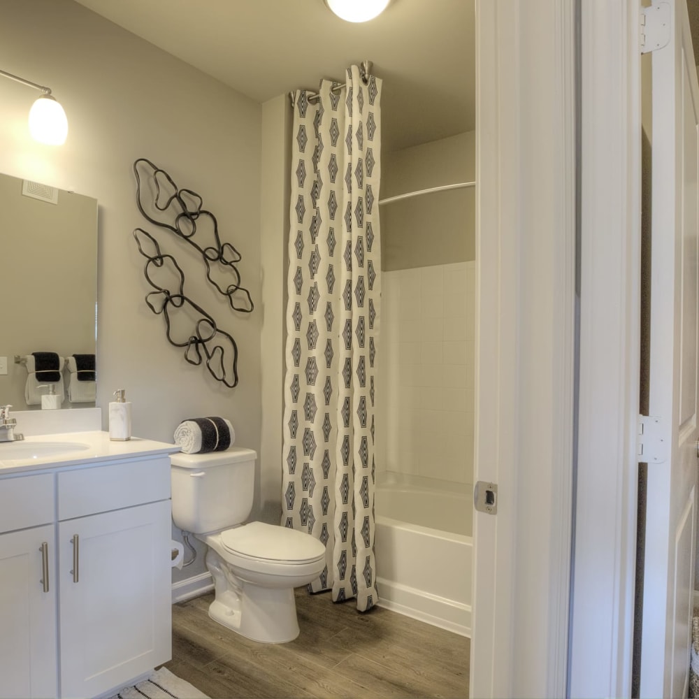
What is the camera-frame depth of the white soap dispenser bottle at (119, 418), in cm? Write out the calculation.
Edges: (119, 388), (119, 441)
Real size across the view ≈ 19.6 cm
Apparent size = 441 - 388 = 53 px
Focal length ≈ 510 px
Distance = focal length · real size / apparent size = 510 · 19.6 / 53 = 188.6 cm
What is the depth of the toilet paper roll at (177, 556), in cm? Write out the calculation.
Edges: (177, 541), (177, 568)
Real size across the view ≈ 11.2 cm
Apparent size = 568 - 541 = 27 px
Distance = focal length · real size / apparent size = 510 · 11.2 / 27 = 211.6 cm
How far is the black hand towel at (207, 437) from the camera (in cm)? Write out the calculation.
Edges: (173, 438), (234, 432)
Real size across the view ≈ 27.3 cm
Apparent size = √((234 - 173)² + (438 - 432)²) = 61 px
Distance = focal length · real size / apparent size = 510 · 27.3 / 61 = 228.2 cm
